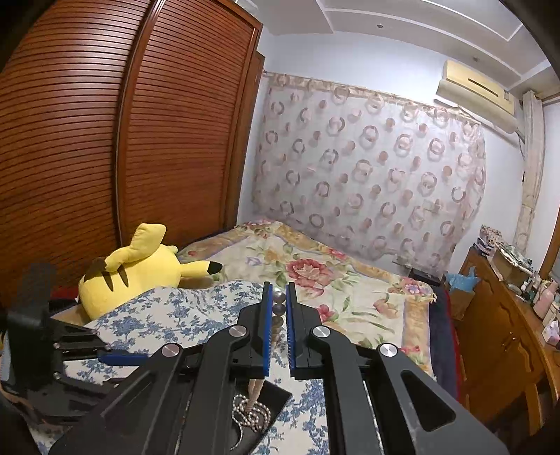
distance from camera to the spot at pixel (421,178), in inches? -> 61.6
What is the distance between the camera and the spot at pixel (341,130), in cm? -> 176.6
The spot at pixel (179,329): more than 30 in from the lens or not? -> No.
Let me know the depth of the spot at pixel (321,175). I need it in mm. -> 1979
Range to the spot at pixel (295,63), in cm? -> 173.1
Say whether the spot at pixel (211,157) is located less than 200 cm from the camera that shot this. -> Yes.
